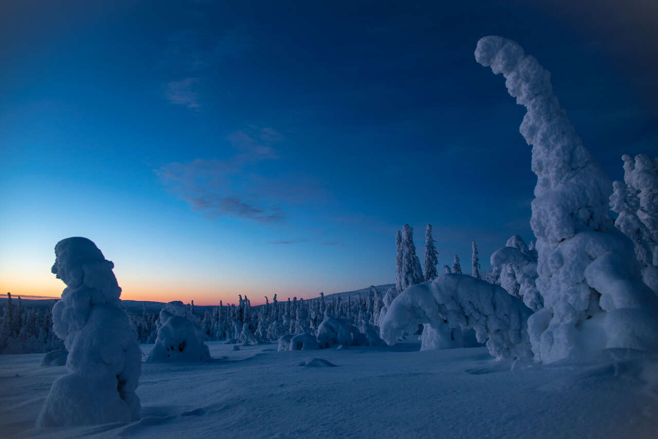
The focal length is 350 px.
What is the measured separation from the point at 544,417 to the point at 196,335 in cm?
2181

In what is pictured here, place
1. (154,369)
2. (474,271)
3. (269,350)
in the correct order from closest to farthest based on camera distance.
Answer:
(154,369) < (269,350) < (474,271)

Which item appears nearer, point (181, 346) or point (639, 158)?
point (639, 158)

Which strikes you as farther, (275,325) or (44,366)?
(275,325)

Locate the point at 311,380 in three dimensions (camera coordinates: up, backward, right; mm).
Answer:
(-4705, -10250, -503)

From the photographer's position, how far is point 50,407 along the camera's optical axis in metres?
7.21

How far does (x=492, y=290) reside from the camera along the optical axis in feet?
35.9

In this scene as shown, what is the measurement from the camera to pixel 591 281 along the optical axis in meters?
7.48

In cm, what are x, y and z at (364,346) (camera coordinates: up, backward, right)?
(-1113, -3070, 308)

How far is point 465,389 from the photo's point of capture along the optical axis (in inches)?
235

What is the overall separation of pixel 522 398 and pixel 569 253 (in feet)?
15.0

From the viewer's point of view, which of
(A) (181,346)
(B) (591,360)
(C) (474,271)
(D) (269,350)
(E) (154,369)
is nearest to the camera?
(B) (591,360)

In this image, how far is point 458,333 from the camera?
75.2 feet

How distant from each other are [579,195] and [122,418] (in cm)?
1145

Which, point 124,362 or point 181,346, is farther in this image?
point 181,346

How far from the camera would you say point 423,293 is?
1054 centimetres

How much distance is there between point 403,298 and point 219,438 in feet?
21.9

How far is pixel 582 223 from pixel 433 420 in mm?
6406

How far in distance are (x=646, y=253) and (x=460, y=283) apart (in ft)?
28.1

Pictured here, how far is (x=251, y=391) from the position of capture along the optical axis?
8695mm

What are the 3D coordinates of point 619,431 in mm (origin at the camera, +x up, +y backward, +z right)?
(-2206, -3662, 3027)

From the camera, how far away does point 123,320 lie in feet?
28.1

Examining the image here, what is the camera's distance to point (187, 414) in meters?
7.33
